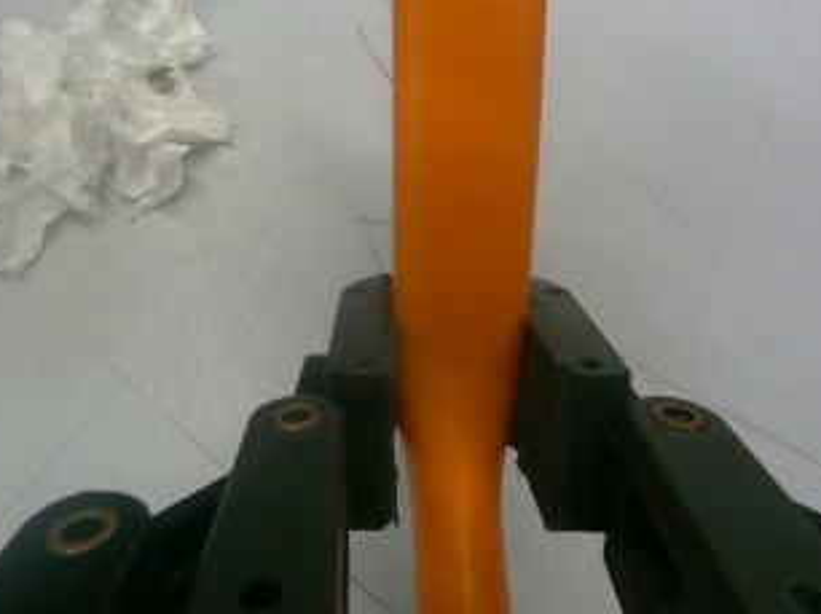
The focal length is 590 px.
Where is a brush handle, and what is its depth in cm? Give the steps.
Pixel: (462, 197)
Edge pixels: (393, 292), (527, 292)
Apparent size = 527 − 393 = 134 px
Physical size ≈ 2.1 cm
Distance = focal length × physical size ÷ apparent size = 590 × 2.1 ÷ 134 = 9.2 cm
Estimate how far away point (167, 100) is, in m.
0.233
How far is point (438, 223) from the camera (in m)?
0.086
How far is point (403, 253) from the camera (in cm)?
8.9
